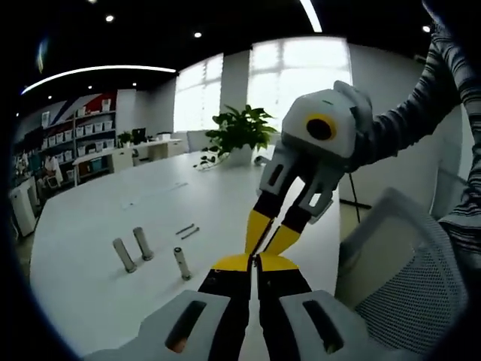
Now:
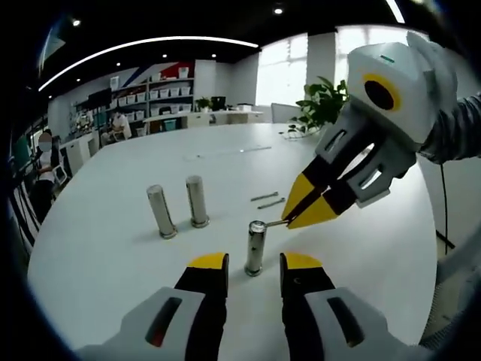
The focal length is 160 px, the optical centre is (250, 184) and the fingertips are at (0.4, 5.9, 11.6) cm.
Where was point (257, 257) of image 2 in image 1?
[184, 267]
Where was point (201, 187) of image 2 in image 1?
[142, 232]
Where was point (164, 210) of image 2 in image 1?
[125, 253]
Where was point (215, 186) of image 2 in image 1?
[151, 227]
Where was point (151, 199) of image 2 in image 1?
[116, 248]
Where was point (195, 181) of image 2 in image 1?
[139, 231]
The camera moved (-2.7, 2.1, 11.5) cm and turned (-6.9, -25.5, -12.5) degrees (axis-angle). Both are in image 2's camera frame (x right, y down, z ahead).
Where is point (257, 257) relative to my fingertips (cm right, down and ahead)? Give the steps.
Match in image 1: (184, 267)
Lens distortion: too large to triangulate
Estimated depth ≈ 12.6 cm
Right of the camera ≈ 0.6 cm
Down from the camera ≈ 6.2 cm
From the fingertips = (right, down, depth) − fingertips = (0.6, 6.2, 12.6) − (0.4, 5.9, 11.6) = (0.2, 0.3, 1.0) cm
Would closing now pinch that exact spot? maybe
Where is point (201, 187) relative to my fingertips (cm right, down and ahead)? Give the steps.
Match in image 1: (142, 232)
Lens distortion: too large to triangulate
Estimated depth ≈ 17.9 cm
Right of the camera ≈ -5.7 cm
Down from the camera ≈ 0.4 cm
From the fingertips = (right, down, depth) − fingertips = (-5.7, 0.4, 17.9) − (0.4, 5.9, 11.6) = (-6.1, -5.5, 6.3) cm
Would closing now pinch that exact spot? no
